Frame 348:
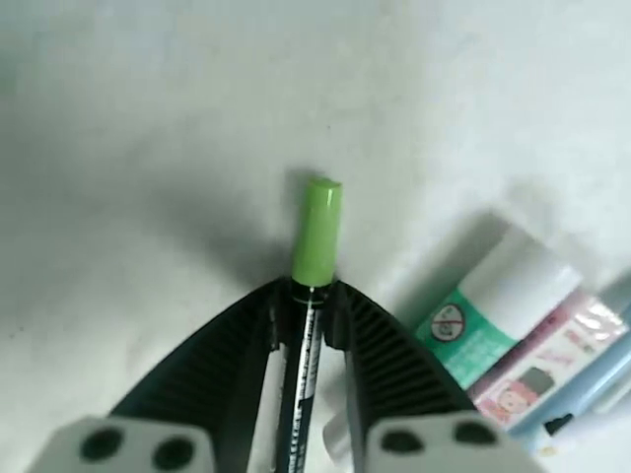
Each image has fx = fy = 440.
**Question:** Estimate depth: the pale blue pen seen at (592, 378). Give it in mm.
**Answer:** 135

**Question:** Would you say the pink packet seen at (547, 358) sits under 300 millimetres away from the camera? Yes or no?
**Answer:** Yes

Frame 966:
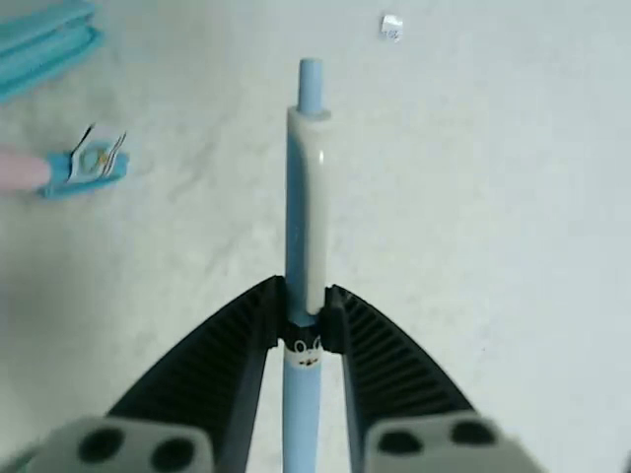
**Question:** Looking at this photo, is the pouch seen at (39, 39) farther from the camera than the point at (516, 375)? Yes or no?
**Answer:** No

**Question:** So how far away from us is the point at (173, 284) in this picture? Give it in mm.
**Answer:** 263

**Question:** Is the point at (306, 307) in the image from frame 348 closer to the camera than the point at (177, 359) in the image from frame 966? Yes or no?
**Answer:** No

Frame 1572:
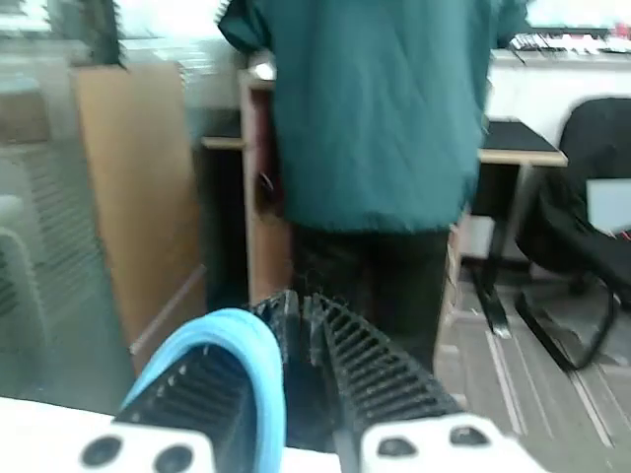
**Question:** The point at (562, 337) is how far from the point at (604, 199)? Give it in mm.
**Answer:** 592

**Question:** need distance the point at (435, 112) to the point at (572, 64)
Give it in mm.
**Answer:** 1541

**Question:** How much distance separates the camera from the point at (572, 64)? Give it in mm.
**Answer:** 1904

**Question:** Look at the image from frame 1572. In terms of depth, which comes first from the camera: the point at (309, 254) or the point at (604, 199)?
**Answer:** point at (309, 254)

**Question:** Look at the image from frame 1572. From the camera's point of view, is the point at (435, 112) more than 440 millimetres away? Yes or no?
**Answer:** Yes

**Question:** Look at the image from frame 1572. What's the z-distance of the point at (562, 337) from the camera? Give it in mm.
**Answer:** 1823

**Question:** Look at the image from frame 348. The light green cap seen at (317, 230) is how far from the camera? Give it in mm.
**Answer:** 117

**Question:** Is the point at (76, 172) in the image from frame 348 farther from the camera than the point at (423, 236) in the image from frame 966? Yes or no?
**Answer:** No

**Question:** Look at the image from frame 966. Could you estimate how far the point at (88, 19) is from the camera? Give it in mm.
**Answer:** 241

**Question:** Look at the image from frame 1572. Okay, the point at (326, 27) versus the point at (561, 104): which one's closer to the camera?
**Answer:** point at (326, 27)

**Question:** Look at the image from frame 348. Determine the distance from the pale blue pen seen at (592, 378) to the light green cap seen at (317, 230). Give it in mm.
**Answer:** 96

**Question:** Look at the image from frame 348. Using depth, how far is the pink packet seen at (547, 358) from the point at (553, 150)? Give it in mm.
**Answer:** 60

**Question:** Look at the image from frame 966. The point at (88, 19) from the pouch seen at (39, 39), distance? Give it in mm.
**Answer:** 27

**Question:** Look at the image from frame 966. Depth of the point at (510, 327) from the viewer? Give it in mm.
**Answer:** 293

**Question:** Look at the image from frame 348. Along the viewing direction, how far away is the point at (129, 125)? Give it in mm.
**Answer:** 105

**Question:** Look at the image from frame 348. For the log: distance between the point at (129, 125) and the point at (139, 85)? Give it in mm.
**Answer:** 10

